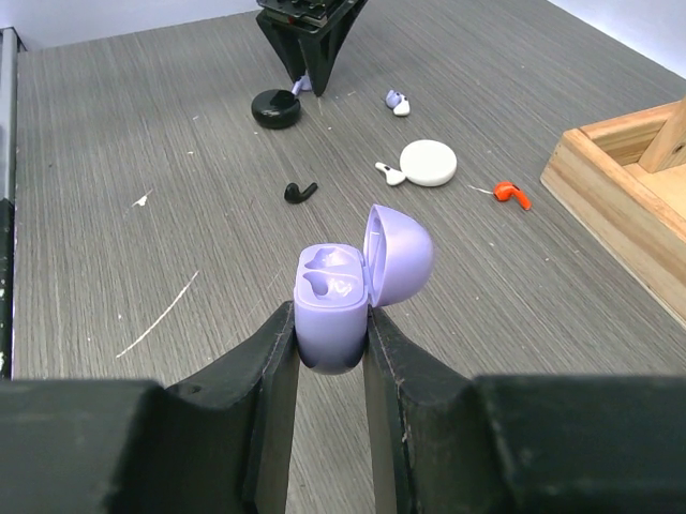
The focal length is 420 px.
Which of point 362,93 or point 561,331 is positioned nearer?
point 561,331

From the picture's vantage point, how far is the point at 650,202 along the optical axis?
0.935ft

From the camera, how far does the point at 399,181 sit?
14.23 inches

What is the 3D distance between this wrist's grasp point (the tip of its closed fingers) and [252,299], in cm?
15.8

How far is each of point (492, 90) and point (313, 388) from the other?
38.2 centimetres

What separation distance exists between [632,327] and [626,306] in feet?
0.05

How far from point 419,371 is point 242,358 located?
0.04 meters

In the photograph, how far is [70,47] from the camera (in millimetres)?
515

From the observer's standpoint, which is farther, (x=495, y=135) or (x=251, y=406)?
(x=495, y=135)

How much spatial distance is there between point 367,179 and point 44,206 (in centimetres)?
27.5

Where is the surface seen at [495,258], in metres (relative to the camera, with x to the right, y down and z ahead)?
(0.121, -0.003, 0.320)

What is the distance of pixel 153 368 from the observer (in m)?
0.27

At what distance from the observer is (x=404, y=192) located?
362 mm

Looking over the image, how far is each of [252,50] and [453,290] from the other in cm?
39.5

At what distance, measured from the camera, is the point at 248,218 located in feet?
1.12

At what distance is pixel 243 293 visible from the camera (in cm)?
29.9

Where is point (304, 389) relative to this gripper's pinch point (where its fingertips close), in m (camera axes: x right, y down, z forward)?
(-0.018, 0.060, 0.109)

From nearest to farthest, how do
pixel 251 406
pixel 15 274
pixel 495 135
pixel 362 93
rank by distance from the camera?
pixel 251 406
pixel 15 274
pixel 495 135
pixel 362 93

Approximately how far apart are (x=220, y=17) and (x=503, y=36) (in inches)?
14.80

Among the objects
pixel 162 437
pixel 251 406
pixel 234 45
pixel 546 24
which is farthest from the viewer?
pixel 546 24

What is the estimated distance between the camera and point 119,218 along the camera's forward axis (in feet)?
1.12

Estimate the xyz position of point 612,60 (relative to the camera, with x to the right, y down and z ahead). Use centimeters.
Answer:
(33.2, -24.3, 50.3)

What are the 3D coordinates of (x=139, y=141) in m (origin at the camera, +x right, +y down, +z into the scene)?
(-0.190, -0.116, 0.403)

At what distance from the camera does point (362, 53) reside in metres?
0.51

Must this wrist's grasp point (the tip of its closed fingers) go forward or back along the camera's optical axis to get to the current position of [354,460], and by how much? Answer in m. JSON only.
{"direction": "forward", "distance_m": 0.084}

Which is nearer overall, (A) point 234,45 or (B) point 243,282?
(B) point 243,282

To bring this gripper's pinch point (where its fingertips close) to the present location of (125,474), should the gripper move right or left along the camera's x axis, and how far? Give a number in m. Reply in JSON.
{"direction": "left", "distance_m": 0.016}
